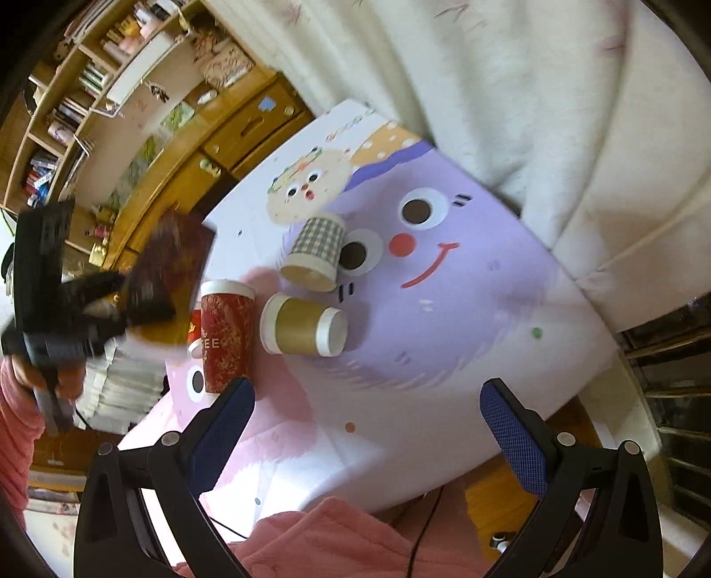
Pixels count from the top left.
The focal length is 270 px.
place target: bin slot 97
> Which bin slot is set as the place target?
Slot 97
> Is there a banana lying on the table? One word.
No
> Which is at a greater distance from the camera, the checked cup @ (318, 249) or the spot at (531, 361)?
the checked cup @ (318, 249)
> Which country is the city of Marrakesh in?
Morocco
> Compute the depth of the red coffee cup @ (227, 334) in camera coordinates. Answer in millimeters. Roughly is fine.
335 mm
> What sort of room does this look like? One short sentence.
It looks like a lived-in room at home, with shelves and wooden drawers.
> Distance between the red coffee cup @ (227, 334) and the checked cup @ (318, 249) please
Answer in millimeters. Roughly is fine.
170 mm
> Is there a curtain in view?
Yes, a pale curtain
